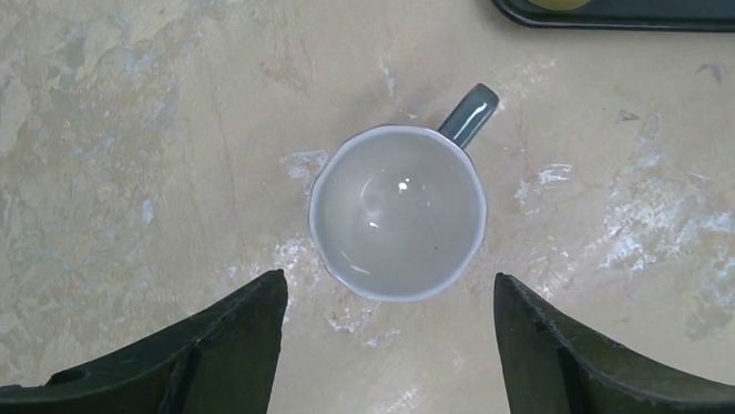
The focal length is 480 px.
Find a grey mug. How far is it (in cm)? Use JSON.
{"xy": [398, 211], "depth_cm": 26.9}
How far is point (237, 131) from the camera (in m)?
0.324
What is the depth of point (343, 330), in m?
0.338
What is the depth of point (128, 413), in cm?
6.5
